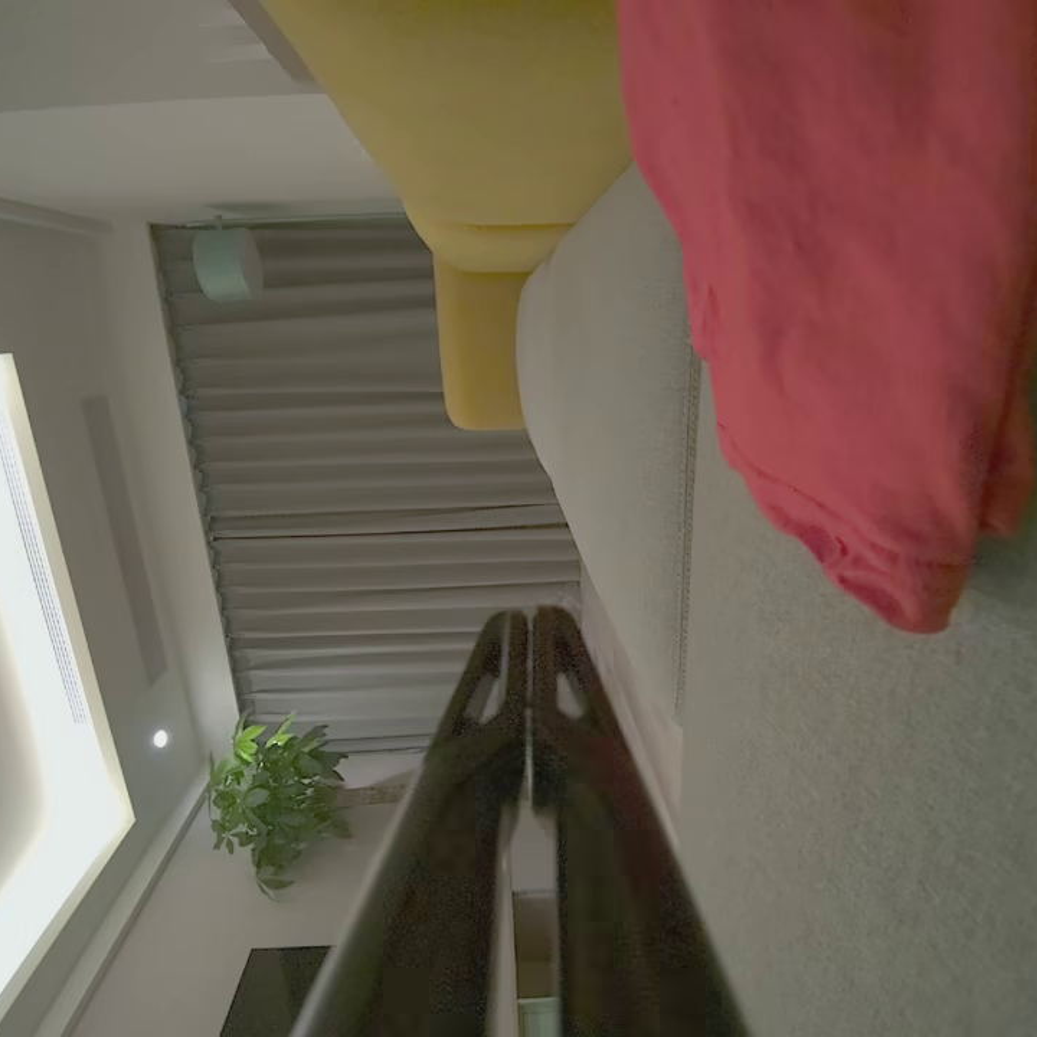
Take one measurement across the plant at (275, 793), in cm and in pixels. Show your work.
True size ≈ 66.5 cm
Edges: (216, 842), (329, 750)
Size in the image = sqrt((329 - 216)^2 + (842 - 750)^2) = 146 px
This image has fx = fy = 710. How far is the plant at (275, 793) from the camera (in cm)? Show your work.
Depth = focal length * true size / size in the image = 710 * 66.5 / 146 = 323.4 cm
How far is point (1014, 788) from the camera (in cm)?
15.4
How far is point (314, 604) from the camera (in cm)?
402.7
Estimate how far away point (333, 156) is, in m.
2.158
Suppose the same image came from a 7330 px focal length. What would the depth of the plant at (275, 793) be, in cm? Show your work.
Depth = focal length * true size / size in the image = 7330 * 66.5 / 146 = 3338.7 cm
